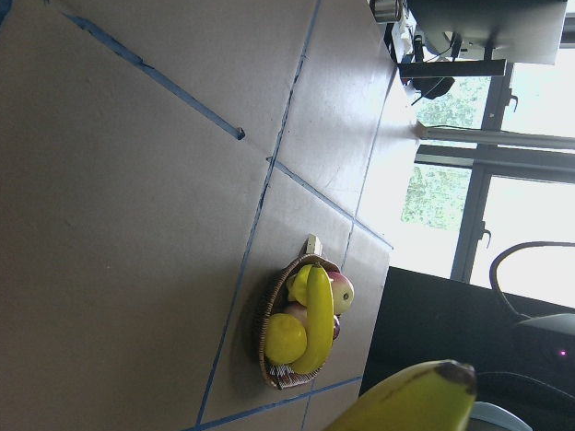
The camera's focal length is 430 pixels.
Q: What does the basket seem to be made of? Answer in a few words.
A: Woven wicker
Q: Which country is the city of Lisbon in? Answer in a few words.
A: Portugal
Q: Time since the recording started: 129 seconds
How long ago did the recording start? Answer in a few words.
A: 129 seconds
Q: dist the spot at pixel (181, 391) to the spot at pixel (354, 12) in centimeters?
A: 71.3 cm
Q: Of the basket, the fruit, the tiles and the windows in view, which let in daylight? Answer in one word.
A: Windows
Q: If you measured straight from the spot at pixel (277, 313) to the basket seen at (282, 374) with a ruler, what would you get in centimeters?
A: 12.4 cm
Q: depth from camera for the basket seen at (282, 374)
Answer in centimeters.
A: 72.9 cm
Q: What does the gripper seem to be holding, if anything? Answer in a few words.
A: A yellow banana
